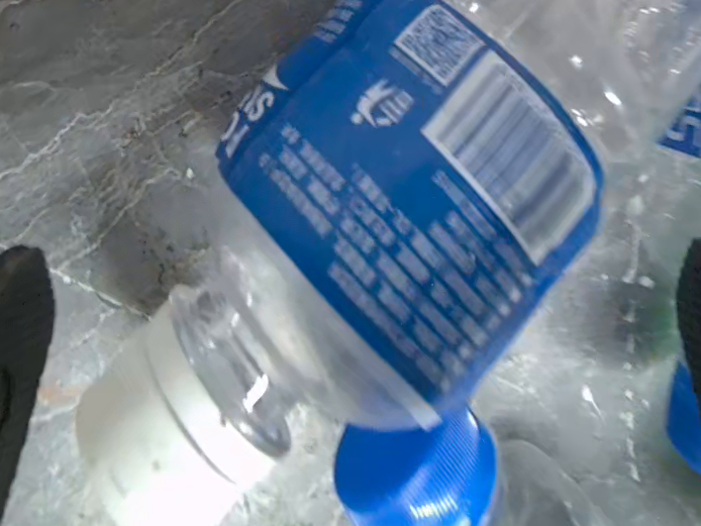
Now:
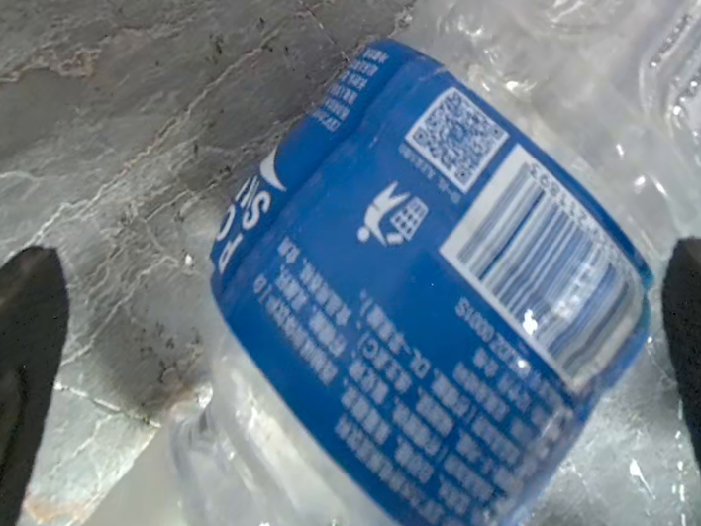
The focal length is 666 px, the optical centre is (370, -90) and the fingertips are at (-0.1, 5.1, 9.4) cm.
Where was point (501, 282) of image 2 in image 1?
[473, 160]
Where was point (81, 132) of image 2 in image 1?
[98, 50]
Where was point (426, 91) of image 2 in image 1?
[413, 7]
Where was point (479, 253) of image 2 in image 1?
[455, 134]
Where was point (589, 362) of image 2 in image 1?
[546, 236]
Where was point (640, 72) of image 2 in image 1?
[598, 0]
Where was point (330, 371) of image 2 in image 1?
[325, 226]
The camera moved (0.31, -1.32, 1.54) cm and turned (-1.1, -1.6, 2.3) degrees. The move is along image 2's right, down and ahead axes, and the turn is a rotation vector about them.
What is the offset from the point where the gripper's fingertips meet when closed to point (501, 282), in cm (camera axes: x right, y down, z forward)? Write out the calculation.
In image 1: (473, 160)
Lens distortion: small
With the camera's turn undone = (473, 160) rotated by (1.1, 1.6, -2.3) degrees = (501, 142)
Shift in y = 142 - 282 = -140 px
Pixels from centre = 142 - (-90) = 232 px
Depth = (focal length * move down - pixels from centre * move ahead) / shift = (666 * (-1.32) - 232 * 1.54) / (-140) = (-879.12 - 357.28) / (-140) = -1236.4 / (-140) = 8.8 cm
Right of the camera ≈ 1.8 cm
Down from the camera ≈ 4.6 cm
From the fingertips = (right, down, depth) - fingertips = (1.8, 4.6, 8.8) - (-0.1, 5.1, 9.4) = (1.9, -0.5, -0.6) cm
Between the fingers? yes
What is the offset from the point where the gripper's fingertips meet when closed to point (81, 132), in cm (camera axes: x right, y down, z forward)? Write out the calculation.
In image 1: (98, 50)
Lens distortion: small
With the camera's turn undone = (98, 50) rotated by (1.1, 1.6, -2.3) degrees = (126, 46)
Shift in y = 46 - 132 = -86 px
Pixels from centre = 46 - (-90) = 136 px
Depth = (focal length * move down - pixels from centre * move ahead) / shift = (666 * (-1.32) - 136 * 1.54) / (-86) = (-879.12 - 209.44) / (-86) = -1088.56 / (-86) = 12.7 cm
Right of the camera ≈ -5.5 cm
Down from the camera ≈ 4.0 cm
From the fingertips = (right, down, depth) - fingertips = (-5.5, 4.0, 12.7) - (-0.1, 5.1, 9.4) = (-5.4, -1.1, 3.3) cm
Between the fingers? no
